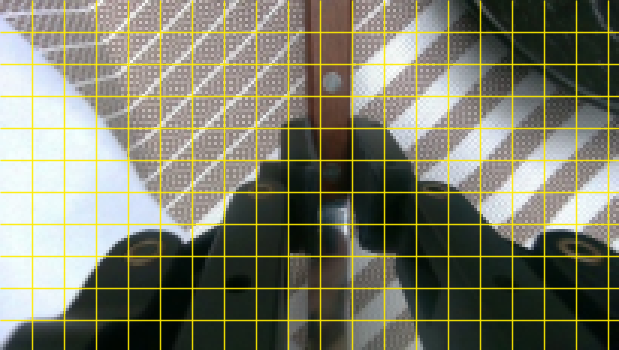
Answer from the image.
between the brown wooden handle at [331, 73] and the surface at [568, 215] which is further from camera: The surface at [568, 215].
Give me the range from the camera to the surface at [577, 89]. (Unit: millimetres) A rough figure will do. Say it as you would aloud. Ninety-three millimetres.
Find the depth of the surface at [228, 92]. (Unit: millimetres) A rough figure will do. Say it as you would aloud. One hundred twenty millimetres.
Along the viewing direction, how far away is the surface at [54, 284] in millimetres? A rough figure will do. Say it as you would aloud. One hundred twenty-three millimetres.
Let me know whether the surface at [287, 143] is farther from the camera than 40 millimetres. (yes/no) Yes.
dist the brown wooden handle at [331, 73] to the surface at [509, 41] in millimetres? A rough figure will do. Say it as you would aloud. Fifty-four millimetres.
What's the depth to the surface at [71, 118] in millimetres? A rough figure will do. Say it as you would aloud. One hundred twenty-two millimetres.
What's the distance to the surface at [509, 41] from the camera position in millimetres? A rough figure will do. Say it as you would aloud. Ninety-three millimetres.
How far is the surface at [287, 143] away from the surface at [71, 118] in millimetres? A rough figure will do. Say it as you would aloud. Ninety-four millimetres.
